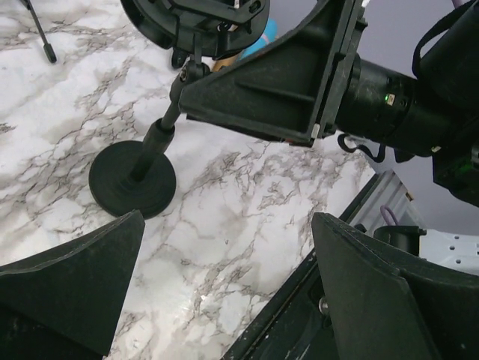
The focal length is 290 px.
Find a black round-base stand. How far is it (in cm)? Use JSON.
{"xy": [120, 194], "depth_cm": 36.3}
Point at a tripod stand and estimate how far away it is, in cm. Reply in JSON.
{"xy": [47, 46], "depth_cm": 37.8}
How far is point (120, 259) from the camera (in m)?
0.122
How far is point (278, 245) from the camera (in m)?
0.472
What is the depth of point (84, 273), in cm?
9.5
